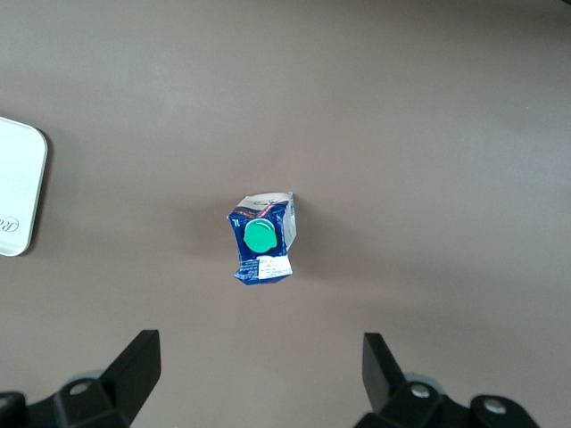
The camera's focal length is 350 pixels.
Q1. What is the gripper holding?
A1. Nothing, it's empty.

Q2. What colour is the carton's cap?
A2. The cap is green.

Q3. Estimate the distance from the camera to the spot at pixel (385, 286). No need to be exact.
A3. I'd say 22 in.

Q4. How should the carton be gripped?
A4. Grip it gently by its sides so it doesn't get crushed.

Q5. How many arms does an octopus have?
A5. An octopus has eight arms.

